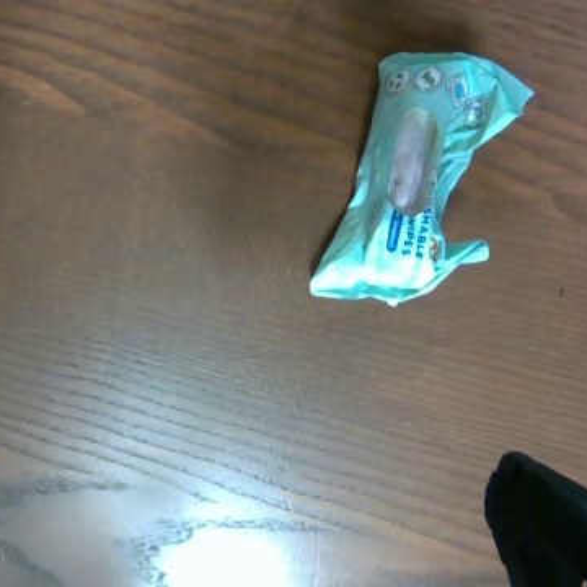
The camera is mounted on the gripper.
Query: how far ahead of the gripper tips is the green packet at pixel <450, 98> along its axis
Result: about 6.5 inches
Query: what's the in-plane offset to the green packet at pixel <450, 98> from the tool tip's line
Result: right: 3.7 inches, then up: 1.9 inches
